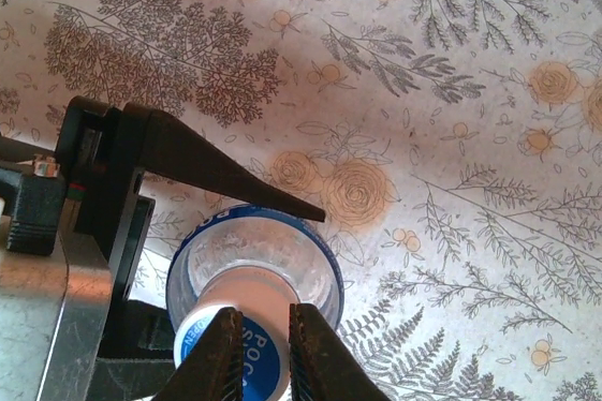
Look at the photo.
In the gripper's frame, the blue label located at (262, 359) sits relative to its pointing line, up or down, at 0.8 cm down.
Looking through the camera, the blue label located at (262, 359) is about 9.7 cm away.
